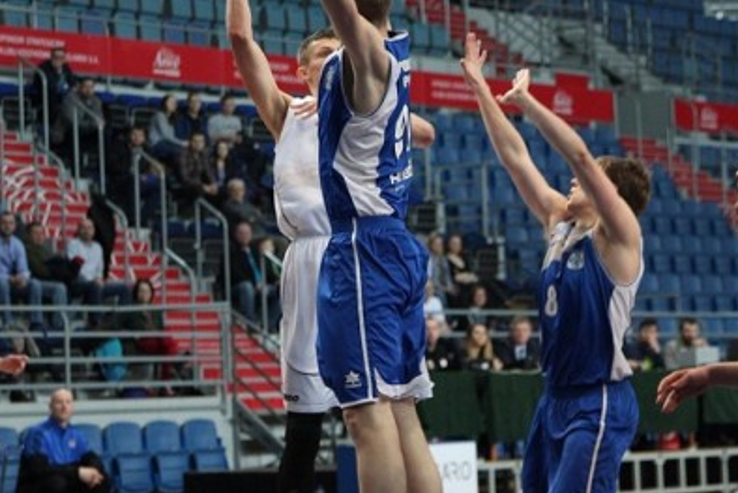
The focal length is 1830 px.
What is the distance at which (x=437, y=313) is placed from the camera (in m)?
17.0

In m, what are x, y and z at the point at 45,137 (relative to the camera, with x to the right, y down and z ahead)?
(-3.32, -1.12, 18.70)

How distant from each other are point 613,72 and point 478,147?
5.88m

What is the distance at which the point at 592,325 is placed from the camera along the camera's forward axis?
597 cm

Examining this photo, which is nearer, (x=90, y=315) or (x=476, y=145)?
(x=90, y=315)

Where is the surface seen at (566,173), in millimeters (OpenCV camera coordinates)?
(2629, -973, 24343)

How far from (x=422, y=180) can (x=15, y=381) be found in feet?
25.8

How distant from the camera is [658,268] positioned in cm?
2412

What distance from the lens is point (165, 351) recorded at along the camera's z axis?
55.5ft

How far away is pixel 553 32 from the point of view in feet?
94.4

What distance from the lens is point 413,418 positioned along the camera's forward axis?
621 cm

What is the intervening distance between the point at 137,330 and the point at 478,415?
10.9 ft

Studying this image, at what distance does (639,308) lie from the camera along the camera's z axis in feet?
79.1

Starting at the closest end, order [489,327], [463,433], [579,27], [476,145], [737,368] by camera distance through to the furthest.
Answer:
[737,368], [463,433], [489,327], [476,145], [579,27]

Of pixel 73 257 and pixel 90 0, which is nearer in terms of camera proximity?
pixel 73 257

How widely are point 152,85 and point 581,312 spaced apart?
53.6ft

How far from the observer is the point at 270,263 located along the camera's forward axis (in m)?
18.0

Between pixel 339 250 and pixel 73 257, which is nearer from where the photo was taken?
pixel 339 250

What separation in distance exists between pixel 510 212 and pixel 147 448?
27.4ft

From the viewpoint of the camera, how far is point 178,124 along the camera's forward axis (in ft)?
64.7

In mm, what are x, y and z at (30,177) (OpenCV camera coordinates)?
(-3485, -713, 18741)

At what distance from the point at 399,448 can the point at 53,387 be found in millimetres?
10122

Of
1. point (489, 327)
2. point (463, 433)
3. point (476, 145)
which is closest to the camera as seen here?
point (463, 433)
